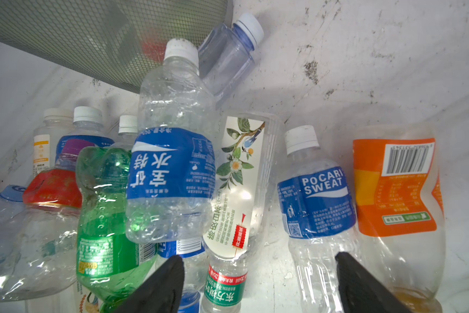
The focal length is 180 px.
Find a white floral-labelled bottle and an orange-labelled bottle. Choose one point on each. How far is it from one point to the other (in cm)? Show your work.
White floral-labelled bottle: pixel (240, 183), depth: about 16.4 cm
Orange-labelled bottle: pixel (395, 186), depth: about 14.6 cm
Offset in the image plane: about 12.6 cm
Depth offset = 16.4 - 14.6 = 1.8 cm
Total distance = sqrt(offset in the image plane^2 + depth offset^2) = sqrt(12.6^2 + 1.8^2) = 12.7 cm
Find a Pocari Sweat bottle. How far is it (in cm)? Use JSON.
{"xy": [316, 192], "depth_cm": 14.6}
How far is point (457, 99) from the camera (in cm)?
17.5
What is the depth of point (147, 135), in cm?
13.0
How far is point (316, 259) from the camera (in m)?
0.153
